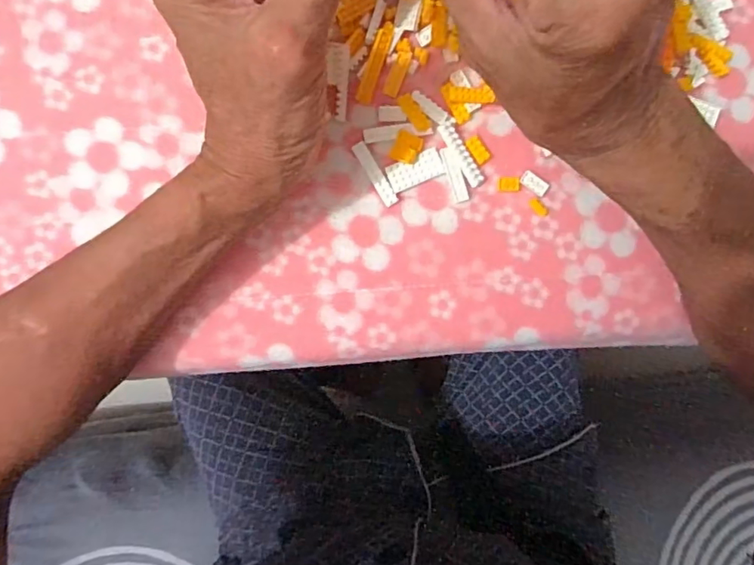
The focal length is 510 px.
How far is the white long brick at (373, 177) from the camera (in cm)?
29.6
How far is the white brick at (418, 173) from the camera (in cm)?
29.4
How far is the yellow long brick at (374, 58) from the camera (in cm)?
29.0
